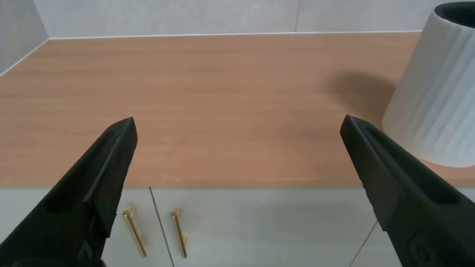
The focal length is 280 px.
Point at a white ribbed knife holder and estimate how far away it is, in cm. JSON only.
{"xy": [438, 113], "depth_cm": 38.3}
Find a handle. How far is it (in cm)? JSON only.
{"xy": [127, 214], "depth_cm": 46.5}
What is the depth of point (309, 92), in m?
0.592
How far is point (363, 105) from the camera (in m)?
0.550
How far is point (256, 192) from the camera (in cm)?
43.5
